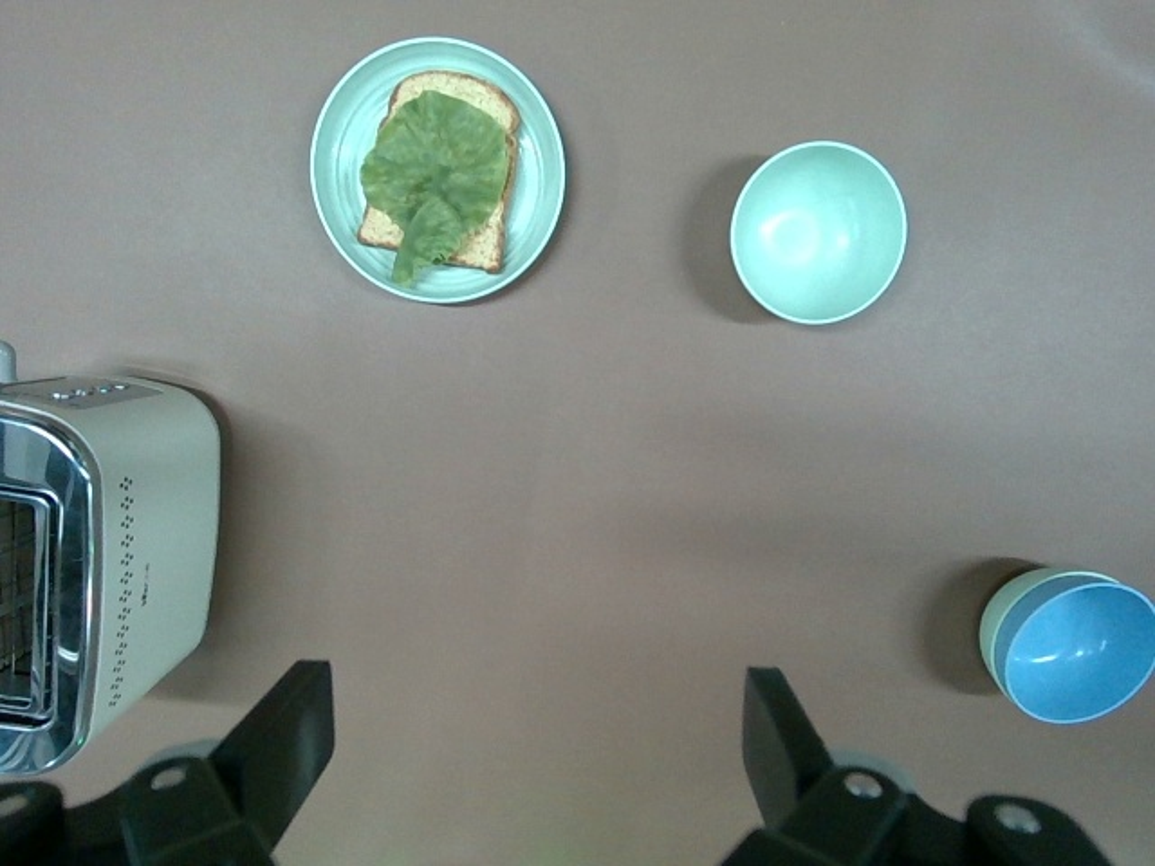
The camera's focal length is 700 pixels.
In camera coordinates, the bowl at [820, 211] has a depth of 22 in.
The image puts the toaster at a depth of 18 in.
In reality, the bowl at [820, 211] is 5 in wide.
